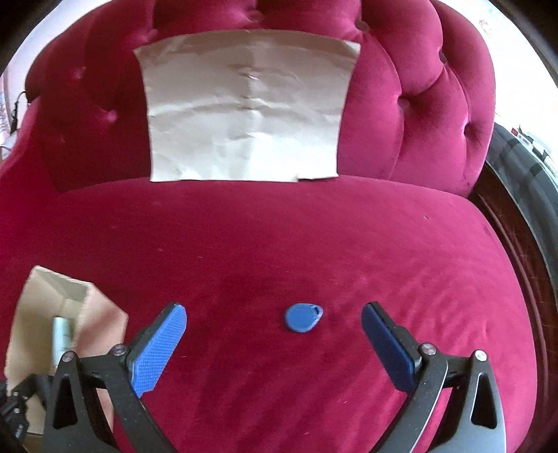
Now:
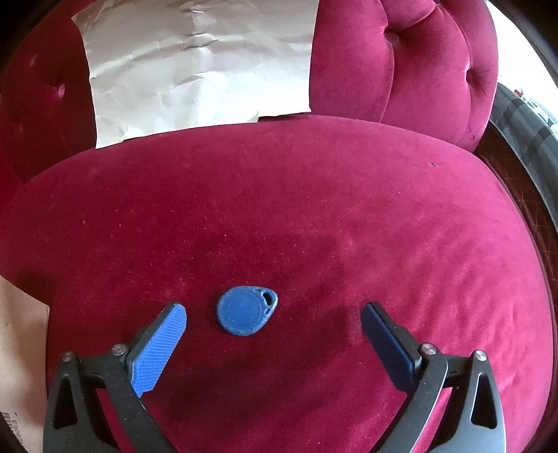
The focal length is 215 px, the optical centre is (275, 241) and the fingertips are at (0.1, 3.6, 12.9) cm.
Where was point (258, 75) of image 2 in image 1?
[299, 140]
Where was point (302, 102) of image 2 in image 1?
[331, 167]
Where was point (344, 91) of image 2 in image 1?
[363, 154]
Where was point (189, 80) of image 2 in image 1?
[242, 137]
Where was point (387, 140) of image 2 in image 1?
[394, 198]
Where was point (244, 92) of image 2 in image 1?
[287, 154]
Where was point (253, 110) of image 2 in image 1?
[293, 171]
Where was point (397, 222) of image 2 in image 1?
[396, 264]
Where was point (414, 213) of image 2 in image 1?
[408, 258]
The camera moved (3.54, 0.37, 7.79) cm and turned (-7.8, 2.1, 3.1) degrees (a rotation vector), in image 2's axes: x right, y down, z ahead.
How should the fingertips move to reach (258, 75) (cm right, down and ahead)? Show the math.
Match in image 1: (299, 140)
Lens distortion: too large to triangulate
Depth ≈ 20.0 cm
Right of the camera ≈ -2.0 cm
Down from the camera ≈ -19.9 cm
From the fingertips = (right, down, depth) - fingertips = (-2.0, -19.9, 20.0) - (0.1, 3.6, 12.9) = (-2.1, -23.5, 7.1) cm
Between the fingers? no
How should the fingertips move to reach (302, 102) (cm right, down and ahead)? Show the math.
Match in image 1: (331, 167)
Lens distortion: too large to triangulate
Depth ≈ 22.0 cm
Right of the camera ≈ 3.2 cm
Down from the camera ≈ -16.8 cm
From the fingertips = (right, down, depth) - fingertips = (3.2, -16.8, 22.0) - (0.1, 3.6, 12.9) = (3.1, -20.4, 9.1) cm
Between the fingers? no
